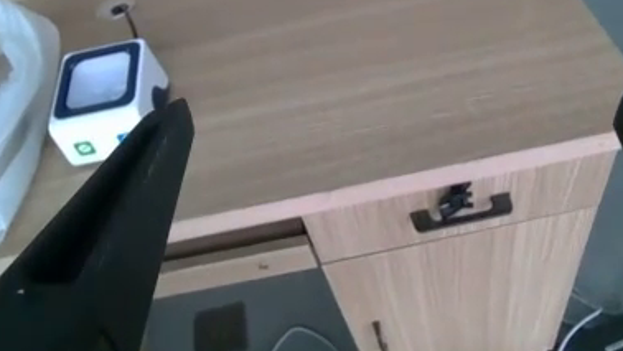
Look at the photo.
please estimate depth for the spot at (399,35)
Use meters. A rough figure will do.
0.61 m
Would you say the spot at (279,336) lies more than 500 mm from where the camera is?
yes
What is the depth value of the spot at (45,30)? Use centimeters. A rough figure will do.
65 cm
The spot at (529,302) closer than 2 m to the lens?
yes
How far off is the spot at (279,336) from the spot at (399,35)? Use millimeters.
717 mm
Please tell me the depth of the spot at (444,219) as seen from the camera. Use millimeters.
583 mm
